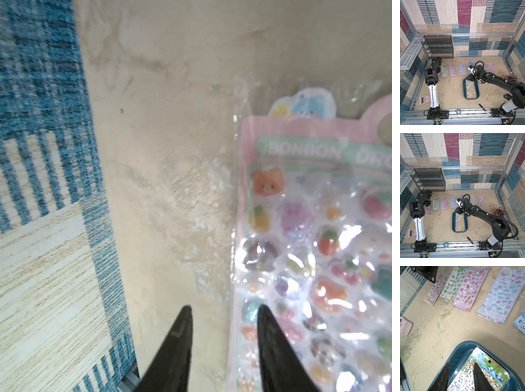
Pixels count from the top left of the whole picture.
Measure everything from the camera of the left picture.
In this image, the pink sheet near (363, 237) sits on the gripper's right.
